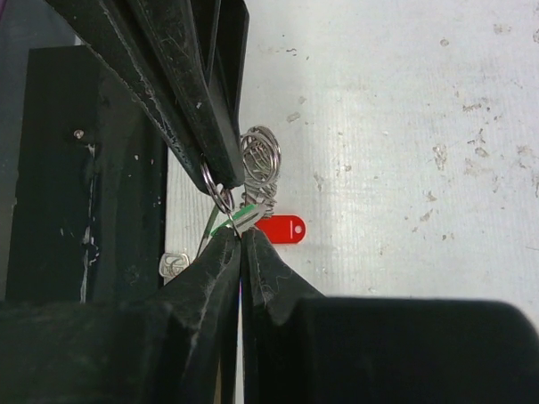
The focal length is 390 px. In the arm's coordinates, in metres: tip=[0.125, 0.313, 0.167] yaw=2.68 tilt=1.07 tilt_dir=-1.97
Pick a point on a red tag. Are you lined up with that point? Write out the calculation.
Red tag: at (282, 228)
Where the gripper would land if it went straight down: (264, 253)
Offset right in the picture ≈ 0.015 m
Offset up in the picture ≈ 0.019 m
Picture right, in the arm's axes = (cos(yaw), sin(yaw)) = (cos(2.68), sin(2.68)) = (-0.895, 0.445)
Picture up, in the arm's axes = (-sin(yaw), cos(yaw)) = (-0.445, -0.895)
Move = offset right * picture right + offset up * picture up = 0.015 * (-0.895, 0.445) + 0.019 * (-0.445, -0.895) = (-0.022, -0.010) m
Goal = tip + move = (0.125, 0.313) + (-0.022, -0.010) = (0.103, 0.303) m
Length of the move = sqrt((-0.022)^2 + (-0.010)^2) = 0.024 m
Lined up (within 0.02 m)? 0.024 >= 0.02, so no
